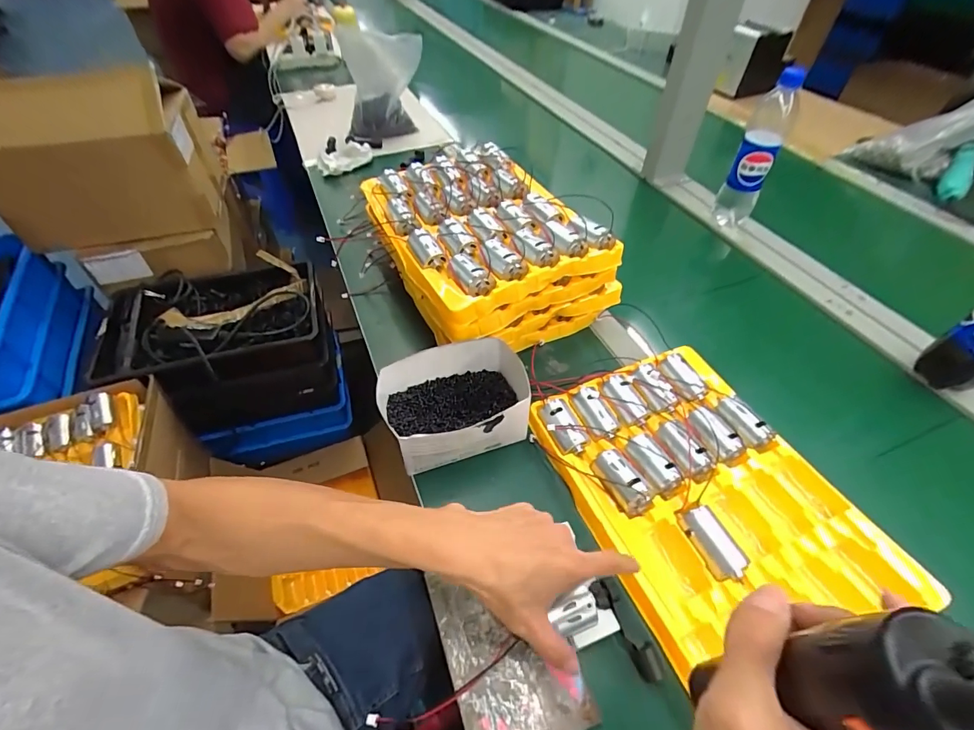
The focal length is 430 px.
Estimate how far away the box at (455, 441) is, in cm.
47.5
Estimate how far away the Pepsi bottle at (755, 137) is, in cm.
70.5
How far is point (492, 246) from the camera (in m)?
0.543
